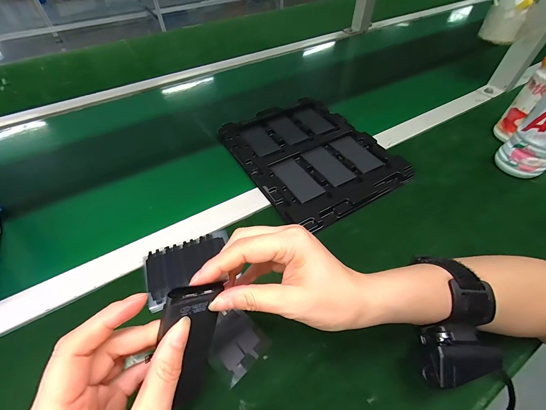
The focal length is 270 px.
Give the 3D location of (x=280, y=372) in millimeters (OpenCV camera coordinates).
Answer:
(7, 159, 251)

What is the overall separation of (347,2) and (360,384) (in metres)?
1.097

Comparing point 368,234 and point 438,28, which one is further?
point 438,28

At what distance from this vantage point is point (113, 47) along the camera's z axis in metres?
0.755

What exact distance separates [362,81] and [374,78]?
0.091 meters

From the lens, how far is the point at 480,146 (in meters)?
0.545

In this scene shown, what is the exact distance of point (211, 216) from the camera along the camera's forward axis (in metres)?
0.396

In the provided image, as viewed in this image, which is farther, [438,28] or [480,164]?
[438,28]

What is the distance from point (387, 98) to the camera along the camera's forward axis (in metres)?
1.299

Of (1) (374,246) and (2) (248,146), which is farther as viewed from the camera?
(2) (248,146)

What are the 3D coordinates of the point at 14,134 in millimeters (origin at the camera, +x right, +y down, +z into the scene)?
(-441, -120, 452)

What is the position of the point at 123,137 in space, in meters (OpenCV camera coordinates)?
(-0.280, -0.126, 0.496)

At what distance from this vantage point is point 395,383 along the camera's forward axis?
243 mm

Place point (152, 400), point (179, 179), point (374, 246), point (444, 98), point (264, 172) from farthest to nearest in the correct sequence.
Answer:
point (444, 98), point (179, 179), point (264, 172), point (374, 246), point (152, 400)

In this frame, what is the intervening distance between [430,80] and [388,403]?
3.652 feet

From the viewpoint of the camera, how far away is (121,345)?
0.520 ft

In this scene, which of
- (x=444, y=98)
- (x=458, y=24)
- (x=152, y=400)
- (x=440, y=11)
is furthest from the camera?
(x=444, y=98)

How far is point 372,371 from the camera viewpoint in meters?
0.249

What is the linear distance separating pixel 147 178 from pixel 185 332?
349 millimetres

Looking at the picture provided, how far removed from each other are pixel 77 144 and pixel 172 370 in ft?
1.565

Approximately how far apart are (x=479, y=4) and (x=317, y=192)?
2.583 ft

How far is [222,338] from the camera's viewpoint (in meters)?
0.271

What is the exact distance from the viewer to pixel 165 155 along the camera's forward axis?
482 millimetres
